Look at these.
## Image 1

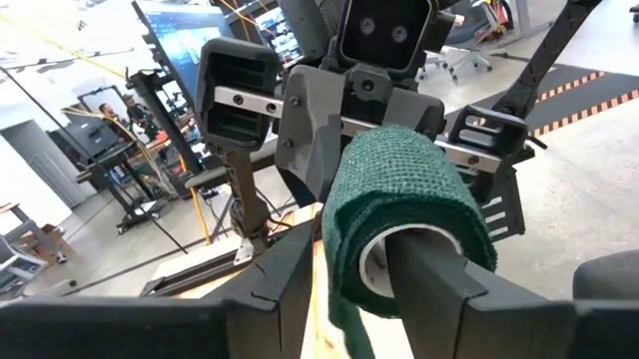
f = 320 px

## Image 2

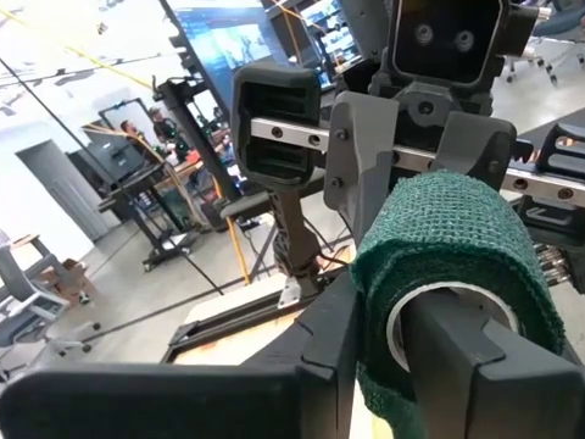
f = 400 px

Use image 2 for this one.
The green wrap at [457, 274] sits 3 cm from the gripper's fingertips.
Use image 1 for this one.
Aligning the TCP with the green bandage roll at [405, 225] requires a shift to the right.
